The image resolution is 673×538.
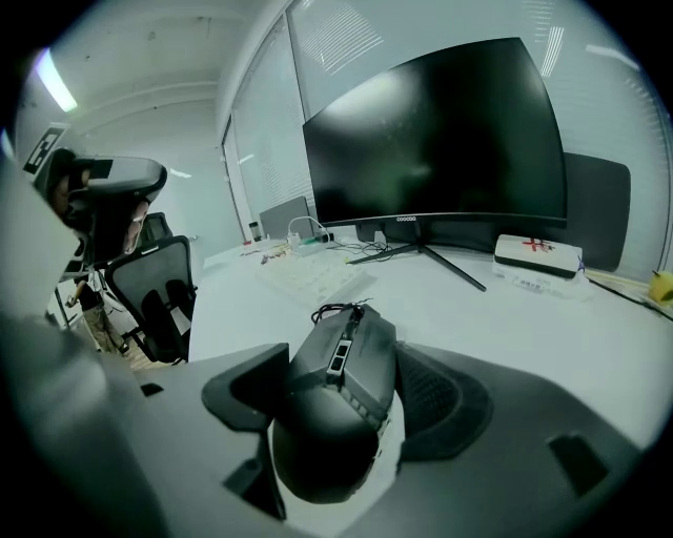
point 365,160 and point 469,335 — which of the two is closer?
point 469,335

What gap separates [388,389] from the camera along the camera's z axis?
0.204 feet

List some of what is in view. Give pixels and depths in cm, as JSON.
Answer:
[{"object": "monitor", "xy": [437, 132], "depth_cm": 21.2}, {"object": "mouse", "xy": [334, 405], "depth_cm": 6.0}]

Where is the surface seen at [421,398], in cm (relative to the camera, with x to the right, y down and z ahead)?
(4.0, 6.3, 5.8)

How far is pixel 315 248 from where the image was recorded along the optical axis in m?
0.622

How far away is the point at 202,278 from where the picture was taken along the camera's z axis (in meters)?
0.649

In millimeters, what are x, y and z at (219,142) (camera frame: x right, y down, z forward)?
(-1824, -1919, 1707)

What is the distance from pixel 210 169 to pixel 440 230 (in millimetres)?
2953

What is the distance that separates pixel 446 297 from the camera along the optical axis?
22.7 centimetres

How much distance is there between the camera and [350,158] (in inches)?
14.15

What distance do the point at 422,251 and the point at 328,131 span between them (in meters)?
0.423

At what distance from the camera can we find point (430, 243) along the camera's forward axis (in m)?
0.409

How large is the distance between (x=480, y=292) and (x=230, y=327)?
1.486ft

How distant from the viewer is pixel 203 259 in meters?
2.061

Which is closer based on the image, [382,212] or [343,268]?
[343,268]

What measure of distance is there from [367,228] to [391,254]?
17.8 cm

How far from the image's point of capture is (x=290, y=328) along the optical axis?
0.779ft

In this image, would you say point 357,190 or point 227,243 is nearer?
point 357,190
